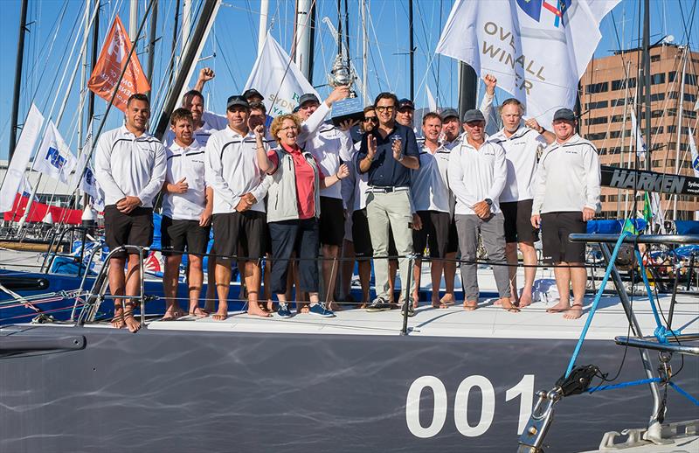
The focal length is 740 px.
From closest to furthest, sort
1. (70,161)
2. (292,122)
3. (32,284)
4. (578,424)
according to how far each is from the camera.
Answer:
(578,424) < (292,122) < (32,284) < (70,161)

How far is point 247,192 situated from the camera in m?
5.67

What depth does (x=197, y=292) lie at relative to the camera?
18.7 feet

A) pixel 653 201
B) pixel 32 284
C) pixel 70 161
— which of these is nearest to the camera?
pixel 32 284

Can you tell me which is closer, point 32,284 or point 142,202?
point 142,202

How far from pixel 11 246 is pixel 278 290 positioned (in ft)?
30.7

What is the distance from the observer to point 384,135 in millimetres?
6074

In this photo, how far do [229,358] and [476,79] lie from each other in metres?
4.62

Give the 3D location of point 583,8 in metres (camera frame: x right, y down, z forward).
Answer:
(2.22, -2.07, 7.01)

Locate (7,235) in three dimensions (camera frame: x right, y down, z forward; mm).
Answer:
(-7912, 212, 17094)

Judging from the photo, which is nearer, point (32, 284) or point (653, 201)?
point (32, 284)

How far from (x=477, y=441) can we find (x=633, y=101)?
2118 cm

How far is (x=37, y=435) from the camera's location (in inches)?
189

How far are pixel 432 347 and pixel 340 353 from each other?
602 millimetres

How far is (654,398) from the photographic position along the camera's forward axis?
13.0 feet

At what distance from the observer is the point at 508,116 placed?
6.51 m

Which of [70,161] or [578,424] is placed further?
[70,161]

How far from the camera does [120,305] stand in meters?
5.32

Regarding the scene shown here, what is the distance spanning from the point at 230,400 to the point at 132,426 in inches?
25.8

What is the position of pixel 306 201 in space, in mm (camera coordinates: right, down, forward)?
(-336, -193, 5734)

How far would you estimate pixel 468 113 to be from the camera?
6.23 metres

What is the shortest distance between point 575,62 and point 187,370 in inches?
180

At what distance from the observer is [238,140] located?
227 inches
